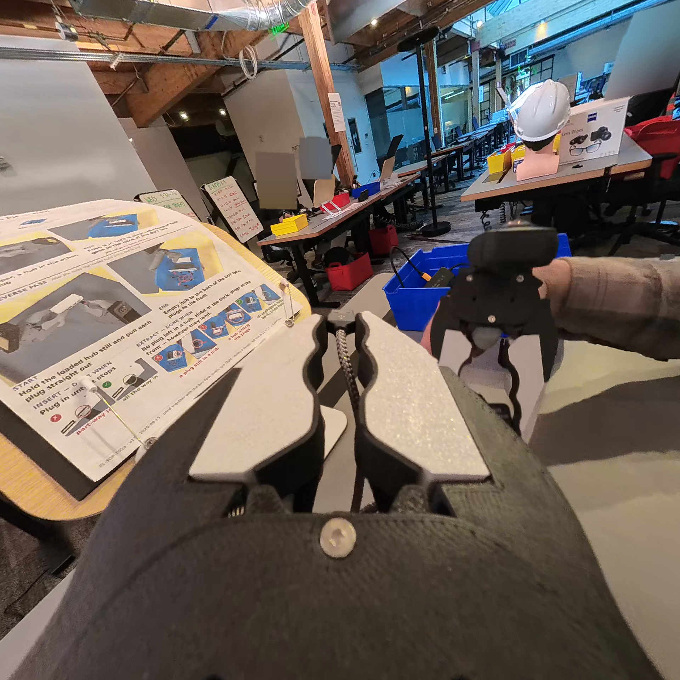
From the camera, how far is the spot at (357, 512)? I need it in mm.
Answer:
260 millimetres
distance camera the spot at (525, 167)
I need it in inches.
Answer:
58.3 inches
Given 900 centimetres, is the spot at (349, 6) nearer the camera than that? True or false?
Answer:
true
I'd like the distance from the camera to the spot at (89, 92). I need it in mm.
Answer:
3368 millimetres
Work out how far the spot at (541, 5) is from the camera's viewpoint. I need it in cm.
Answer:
490.4 centimetres
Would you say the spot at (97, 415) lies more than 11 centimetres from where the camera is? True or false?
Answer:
true
